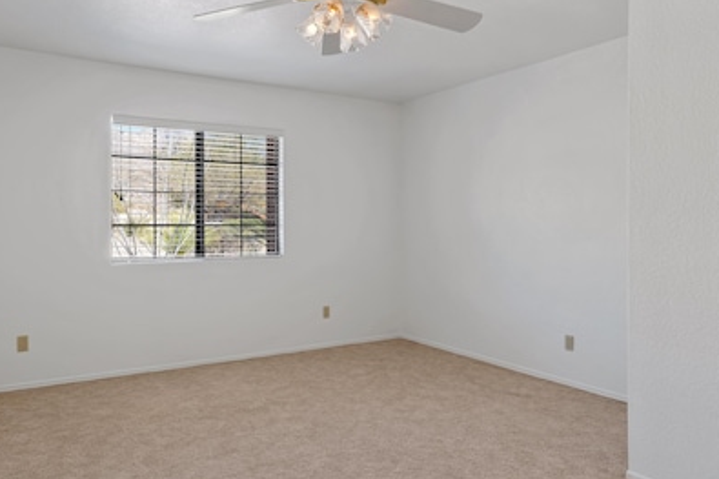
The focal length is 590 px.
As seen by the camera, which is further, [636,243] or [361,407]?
[361,407]

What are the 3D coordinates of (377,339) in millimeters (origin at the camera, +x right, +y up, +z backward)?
(168, -977, -5777)

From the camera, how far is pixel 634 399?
277 centimetres

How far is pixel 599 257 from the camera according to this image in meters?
4.18

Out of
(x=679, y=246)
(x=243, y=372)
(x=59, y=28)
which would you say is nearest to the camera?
(x=679, y=246)

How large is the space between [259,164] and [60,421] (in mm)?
2623

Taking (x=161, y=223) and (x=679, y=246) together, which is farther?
(x=161, y=223)

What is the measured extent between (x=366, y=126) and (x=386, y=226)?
1.00 metres

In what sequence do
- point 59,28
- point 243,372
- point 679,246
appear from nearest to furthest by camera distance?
1. point 679,246
2. point 59,28
3. point 243,372

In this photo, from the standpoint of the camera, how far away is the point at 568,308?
437 cm

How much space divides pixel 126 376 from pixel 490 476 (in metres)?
2.86

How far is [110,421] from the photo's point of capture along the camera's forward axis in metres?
3.37

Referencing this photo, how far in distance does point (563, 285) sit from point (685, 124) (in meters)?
2.03

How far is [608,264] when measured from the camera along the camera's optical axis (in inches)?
162

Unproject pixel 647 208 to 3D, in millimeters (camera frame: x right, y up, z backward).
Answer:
(1275, 139, -2698)

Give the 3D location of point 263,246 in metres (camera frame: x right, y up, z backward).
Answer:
(-0.86, -0.06, -5.17)

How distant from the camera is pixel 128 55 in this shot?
410 cm

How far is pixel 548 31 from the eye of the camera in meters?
3.79

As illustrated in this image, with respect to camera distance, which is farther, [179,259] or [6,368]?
[179,259]

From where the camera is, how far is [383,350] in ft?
17.5

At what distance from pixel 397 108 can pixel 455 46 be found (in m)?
1.88

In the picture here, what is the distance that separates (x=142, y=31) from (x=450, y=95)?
2.76m

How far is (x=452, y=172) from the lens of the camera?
530 cm
